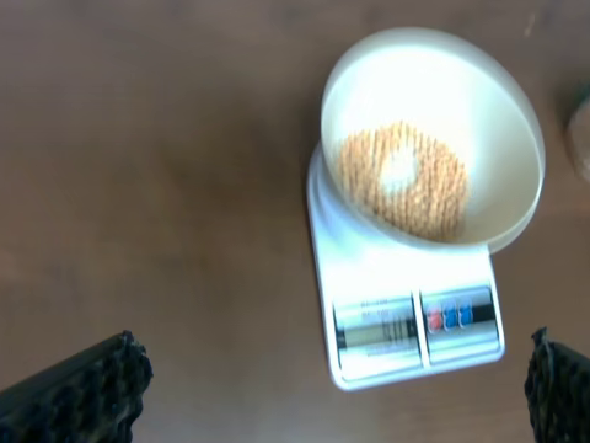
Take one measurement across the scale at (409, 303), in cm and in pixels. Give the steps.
Physical size: about 12.4 cm
Edges: (318, 270), (484, 246)
Apparent size = sqrt((484 - 318)^2 + (270 - 246)^2) = 168 px
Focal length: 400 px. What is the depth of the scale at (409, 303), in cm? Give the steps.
Depth = focal length * physical size / apparent size = 400 * 12.4 / 168 = 29.5 cm
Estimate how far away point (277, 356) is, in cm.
30.5
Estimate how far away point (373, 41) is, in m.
0.43
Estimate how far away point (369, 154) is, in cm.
33.1
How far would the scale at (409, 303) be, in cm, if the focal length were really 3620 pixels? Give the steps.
Depth = focal length * physical size / apparent size = 3620 * 12.4 / 168 = 267.2 cm
